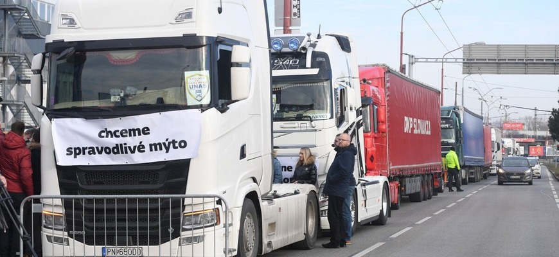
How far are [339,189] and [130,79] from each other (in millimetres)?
5076

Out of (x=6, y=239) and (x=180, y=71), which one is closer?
(x=180, y=71)

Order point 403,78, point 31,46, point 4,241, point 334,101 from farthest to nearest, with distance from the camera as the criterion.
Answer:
point 31,46
point 403,78
point 334,101
point 4,241

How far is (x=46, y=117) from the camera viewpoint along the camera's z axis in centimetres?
880

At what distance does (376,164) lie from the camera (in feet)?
65.0

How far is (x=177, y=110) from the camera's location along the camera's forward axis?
28.0 feet

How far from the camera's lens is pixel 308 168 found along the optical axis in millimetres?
13383

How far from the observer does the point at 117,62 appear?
28.7 ft

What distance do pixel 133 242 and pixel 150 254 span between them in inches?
8.8

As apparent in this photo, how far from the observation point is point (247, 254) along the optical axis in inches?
378

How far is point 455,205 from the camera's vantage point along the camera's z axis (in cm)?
2441

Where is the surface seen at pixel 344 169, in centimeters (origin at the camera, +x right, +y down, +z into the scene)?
(101, 63, 1261)

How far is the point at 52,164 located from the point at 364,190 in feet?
25.1

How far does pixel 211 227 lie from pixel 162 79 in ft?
5.41

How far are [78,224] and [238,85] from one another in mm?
2257

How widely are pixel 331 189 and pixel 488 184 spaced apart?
109 ft

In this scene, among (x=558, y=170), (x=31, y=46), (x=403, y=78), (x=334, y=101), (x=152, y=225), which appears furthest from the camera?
(x=558, y=170)

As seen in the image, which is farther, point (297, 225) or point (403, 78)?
point (403, 78)

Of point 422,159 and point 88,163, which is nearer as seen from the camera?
point 88,163

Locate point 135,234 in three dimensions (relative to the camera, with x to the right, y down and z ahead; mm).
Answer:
(-1502, 1106, 8508)

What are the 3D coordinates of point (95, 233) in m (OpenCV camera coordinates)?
(-1.94, 1.11, 8.56)

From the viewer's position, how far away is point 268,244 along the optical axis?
10469 millimetres

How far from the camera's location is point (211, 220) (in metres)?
8.51
